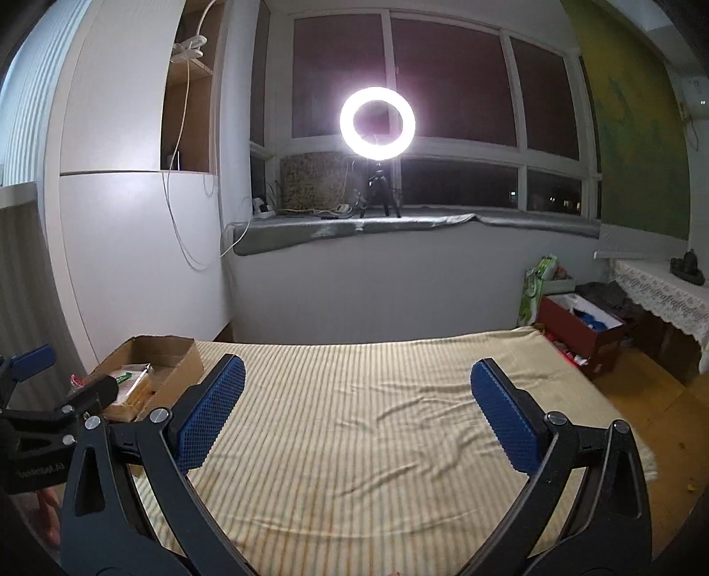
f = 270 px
Taking the point at 168,383 as the closer one, how much farther is the point at 466,103?
[A] 222.4 cm
[B] 108.8 cm
[C] 53.2 cm

B

Taking the point at 318,437 as the closer one, how much farther is the point at 525,163?
[A] 189.8 cm
[B] 116.7 cm

B

Taking the point at 472,463 as the closer one, how much farther is the point at 147,200?
[A] 35.1 cm
[B] 52.1 cm
[C] 23.7 cm
[D] 16.0 cm

C

Check whether the distance from the camera to the point at 216,269 exceeds 36 cm.
[A] Yes
[B] No

A

how far is the point at 216,269 from the point at 168,383 in real life
[A] 101.8 cm
[B] 35.5 cm
[C] 60.1 cm

C

